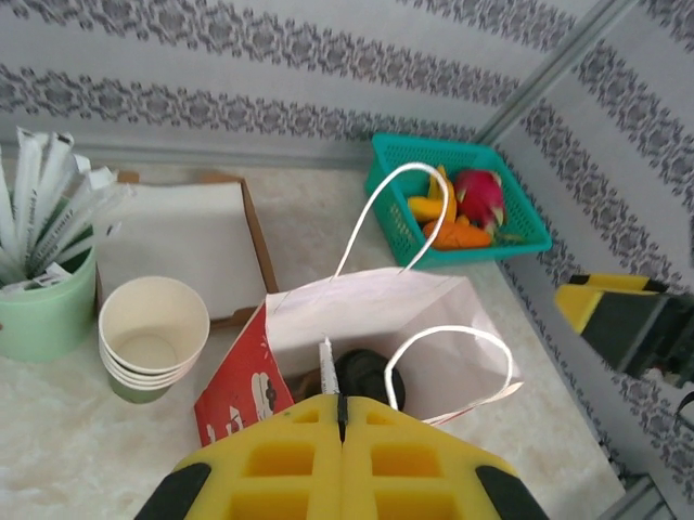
### Find the depth of the spot at pixel <673, 472>. In mm, please. Reply in plain English.
The z-distance from the camera to the spot at pixel <673, 472> is 729 mm.

### Camera distance of the spot at pixel <556, 488>, in mm? Reply in plain English.
By my estimate, the spot at pixel <556, 488> is 657 mm from the camera.

### How far is the spot at pixel <556, 488> away from the spot at pixel <440, 249>, in mm? Reply in plain English.
A straight line from the spot at pixel <556, 488> to the spot at pixel <440, 249> would be 416 mm long.

### Along the viewing direction, how far away is the spot at pixel <435, 388>, in mm? Reply in plain English.
The spot at pixel <435, 388> appears at a camera distance of 439 mm.

### What's the range from the camera to the spot at pixel <37, 91>, in mm? Reply in plain English.
The camera depth at the spot at pixel <37, 91> is 526 mm.

